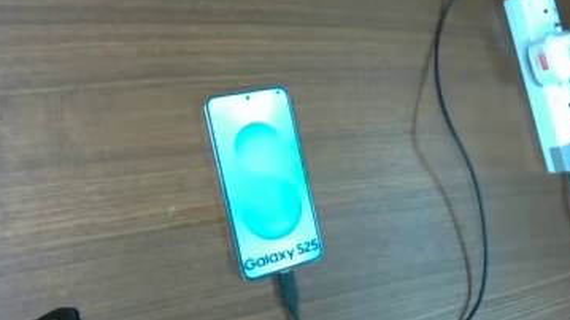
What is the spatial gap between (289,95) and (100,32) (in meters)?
0.154

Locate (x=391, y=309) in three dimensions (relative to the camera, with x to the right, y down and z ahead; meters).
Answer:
(0.097, 0.136, 0.461)

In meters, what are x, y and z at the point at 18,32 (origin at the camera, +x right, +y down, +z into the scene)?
(-0.182, -0.088, 0.373)

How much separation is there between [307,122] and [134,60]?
0.147m

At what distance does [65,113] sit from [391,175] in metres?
0.275

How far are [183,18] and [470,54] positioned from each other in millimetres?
298

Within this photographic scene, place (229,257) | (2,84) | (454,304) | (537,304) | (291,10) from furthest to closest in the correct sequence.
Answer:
(537,304)
(454,304)
(291,10)
(229,257)
(2,84)

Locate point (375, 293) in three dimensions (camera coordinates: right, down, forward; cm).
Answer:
(8.2, 12.0, 45.6)

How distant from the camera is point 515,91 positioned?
0.549 meters

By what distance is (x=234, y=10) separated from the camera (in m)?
0.433

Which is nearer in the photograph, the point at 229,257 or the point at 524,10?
the point at 229,257

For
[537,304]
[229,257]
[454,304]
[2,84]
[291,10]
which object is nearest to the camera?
[2,84]

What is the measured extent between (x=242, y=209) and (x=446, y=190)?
0.696 feet

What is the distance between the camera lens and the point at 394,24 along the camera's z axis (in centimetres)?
49.4

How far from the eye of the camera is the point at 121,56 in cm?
39.7

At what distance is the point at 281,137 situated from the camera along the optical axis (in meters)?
0.427

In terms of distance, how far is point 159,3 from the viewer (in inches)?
16.16

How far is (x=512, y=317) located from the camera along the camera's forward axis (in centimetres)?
51.5

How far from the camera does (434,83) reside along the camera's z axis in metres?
0.505

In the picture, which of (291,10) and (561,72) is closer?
(291,10)

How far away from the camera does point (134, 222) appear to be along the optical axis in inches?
15.29

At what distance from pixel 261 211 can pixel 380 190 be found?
11.9 cm
